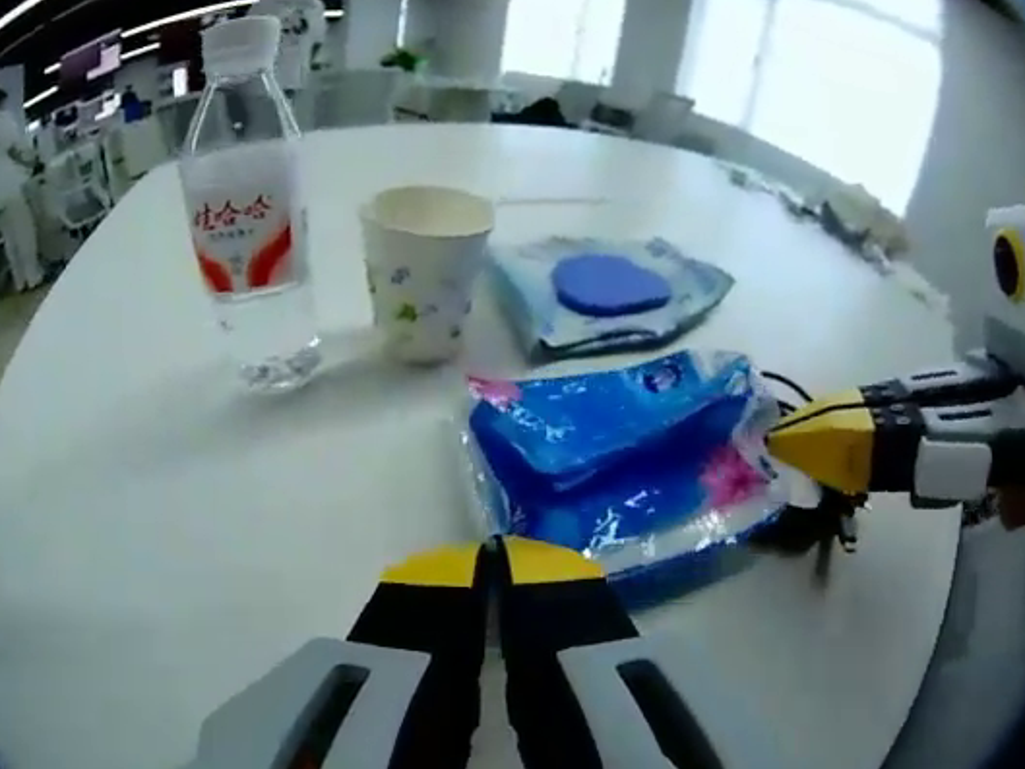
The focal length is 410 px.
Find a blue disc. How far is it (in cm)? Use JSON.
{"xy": [609, 289], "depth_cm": 28.9}
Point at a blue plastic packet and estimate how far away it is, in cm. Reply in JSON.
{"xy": [628, 456], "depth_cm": 14.2}
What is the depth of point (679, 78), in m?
2.072
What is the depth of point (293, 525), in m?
0.146
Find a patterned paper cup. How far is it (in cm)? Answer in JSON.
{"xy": [423, 272], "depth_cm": 17.9}
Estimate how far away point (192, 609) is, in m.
0.108
